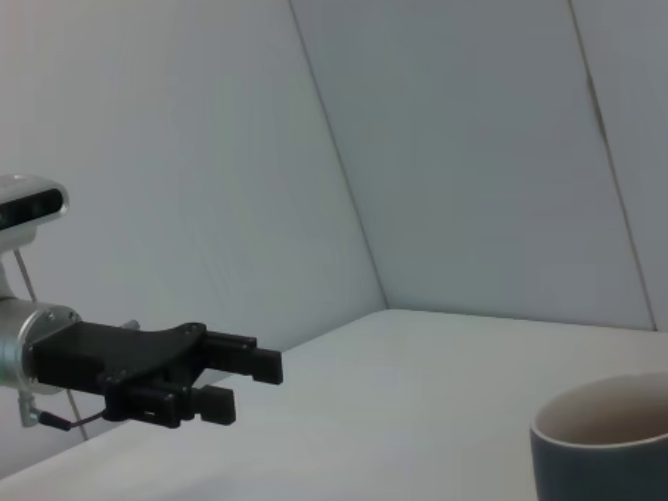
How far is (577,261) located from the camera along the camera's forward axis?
2.509 ft

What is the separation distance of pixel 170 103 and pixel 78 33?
0.115m

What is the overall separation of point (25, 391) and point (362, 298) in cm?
54.0

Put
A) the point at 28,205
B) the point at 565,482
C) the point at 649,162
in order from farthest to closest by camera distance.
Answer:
1. the point at 649,162
2. the point at 28,205
3. the point at 565,482

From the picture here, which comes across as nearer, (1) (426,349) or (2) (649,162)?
(2) (649,162)

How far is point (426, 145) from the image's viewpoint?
0.880 metres

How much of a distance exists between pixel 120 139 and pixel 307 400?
0.337 meters

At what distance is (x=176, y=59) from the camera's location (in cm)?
94.2

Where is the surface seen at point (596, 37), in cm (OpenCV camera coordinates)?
(19.2, -15.6, 66.6)

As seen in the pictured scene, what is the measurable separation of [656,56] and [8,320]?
0.467m

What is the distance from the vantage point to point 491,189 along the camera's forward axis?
2.697 ft

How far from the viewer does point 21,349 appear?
537 millimetres

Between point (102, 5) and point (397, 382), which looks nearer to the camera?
point (397, 382)

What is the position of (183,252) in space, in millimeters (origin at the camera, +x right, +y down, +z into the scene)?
(-161, 2, 950)

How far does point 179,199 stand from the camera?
37.29 inches

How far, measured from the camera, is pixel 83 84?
898 mm

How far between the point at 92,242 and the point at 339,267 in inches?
11.36

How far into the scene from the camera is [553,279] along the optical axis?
0.795m

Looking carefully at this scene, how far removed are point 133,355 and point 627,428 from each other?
278 mm

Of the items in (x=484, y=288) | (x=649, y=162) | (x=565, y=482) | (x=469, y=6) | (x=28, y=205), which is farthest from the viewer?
(x=484, y=288)

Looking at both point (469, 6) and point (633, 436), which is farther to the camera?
point (469, 6)

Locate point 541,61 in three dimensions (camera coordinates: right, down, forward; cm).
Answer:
(16.5, -15.1, 71.8)

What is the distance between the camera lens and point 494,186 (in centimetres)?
81.9
